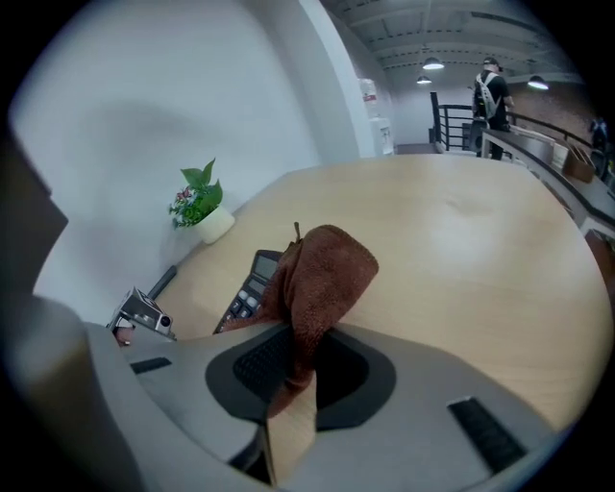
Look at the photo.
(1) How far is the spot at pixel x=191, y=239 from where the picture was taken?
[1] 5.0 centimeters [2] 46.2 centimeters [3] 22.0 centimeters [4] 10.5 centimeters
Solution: [2]
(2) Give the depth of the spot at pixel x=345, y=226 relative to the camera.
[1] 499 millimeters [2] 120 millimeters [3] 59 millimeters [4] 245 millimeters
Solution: [4]
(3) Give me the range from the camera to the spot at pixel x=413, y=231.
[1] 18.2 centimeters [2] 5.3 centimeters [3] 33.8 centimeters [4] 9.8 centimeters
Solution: [1]
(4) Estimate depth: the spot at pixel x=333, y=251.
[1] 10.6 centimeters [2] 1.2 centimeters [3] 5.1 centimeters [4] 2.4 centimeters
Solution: [1]
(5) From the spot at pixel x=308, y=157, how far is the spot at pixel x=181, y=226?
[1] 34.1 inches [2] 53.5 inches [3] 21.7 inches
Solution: [1]
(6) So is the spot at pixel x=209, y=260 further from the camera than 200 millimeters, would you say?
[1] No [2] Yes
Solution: [2]
